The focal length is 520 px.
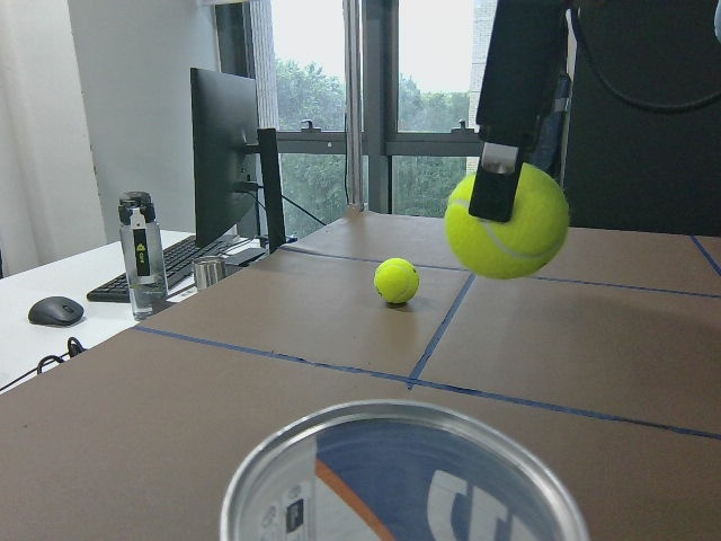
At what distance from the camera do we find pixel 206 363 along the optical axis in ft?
2.03

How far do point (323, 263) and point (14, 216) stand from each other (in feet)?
6.34

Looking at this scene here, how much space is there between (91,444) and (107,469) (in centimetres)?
4.5

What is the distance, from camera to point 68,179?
2.21 meters

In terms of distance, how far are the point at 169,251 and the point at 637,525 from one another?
4.018 ft

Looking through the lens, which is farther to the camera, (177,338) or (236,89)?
(236,89)

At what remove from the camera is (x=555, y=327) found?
0.70 meters

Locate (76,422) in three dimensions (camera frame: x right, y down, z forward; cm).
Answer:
(-27.7, 14.4, 50.8)

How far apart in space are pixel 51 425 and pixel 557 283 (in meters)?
0.73

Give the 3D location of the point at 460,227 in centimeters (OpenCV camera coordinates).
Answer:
(5.1, -2.4, 27.2)

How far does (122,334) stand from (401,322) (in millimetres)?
377

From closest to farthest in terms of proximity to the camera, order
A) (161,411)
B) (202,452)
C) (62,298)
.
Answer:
(202,452) → (161,411) → (62,298)

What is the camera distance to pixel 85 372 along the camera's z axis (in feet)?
1.98

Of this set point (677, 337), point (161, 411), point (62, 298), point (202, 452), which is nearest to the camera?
point (202, 452)

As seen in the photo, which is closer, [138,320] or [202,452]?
[202,452]

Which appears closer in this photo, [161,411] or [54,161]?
[161,411]

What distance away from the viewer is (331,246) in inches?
43.73

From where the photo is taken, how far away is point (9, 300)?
1.10 meters

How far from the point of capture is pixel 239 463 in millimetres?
447

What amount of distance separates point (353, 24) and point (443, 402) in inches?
40.77

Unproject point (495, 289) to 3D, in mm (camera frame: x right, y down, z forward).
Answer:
(215, 25, 840)

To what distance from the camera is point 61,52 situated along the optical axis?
2032 mm

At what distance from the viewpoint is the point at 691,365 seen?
0.59 metres
